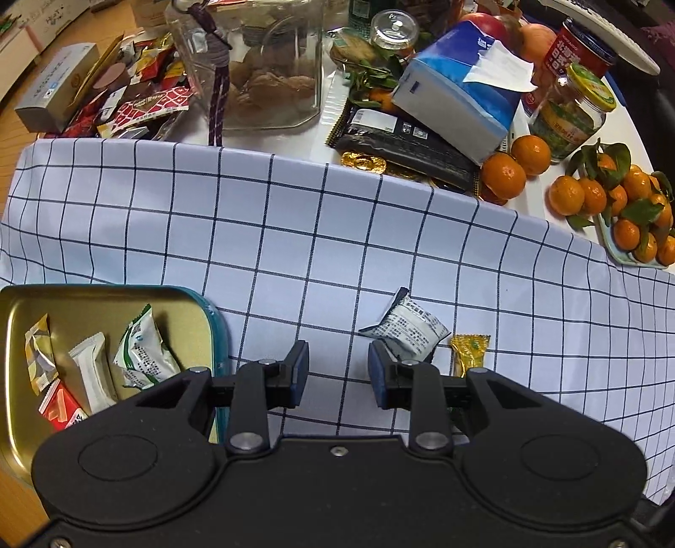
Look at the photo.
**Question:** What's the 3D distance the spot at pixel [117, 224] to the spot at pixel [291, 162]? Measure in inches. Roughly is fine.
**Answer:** I get 6 in.

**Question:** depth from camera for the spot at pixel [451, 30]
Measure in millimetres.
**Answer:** The camera is 234 mm from the spot at pixel [451, 30].

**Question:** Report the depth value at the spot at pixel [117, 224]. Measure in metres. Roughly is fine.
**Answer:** It's 0.22 m away.

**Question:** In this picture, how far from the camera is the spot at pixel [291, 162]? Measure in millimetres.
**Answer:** Maybe 219 mm.

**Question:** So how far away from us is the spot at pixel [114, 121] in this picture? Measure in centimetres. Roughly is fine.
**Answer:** Close to 23 cm.

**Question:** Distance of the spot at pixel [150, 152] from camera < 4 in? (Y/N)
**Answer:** N

